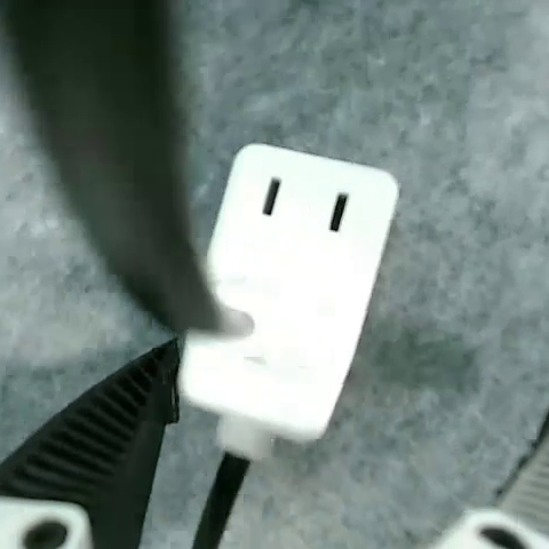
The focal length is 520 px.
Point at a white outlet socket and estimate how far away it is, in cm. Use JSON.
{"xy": [304, 292], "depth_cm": 9.7}
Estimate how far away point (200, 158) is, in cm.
10.8
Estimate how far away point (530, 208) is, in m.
0.11
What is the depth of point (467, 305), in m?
0.11
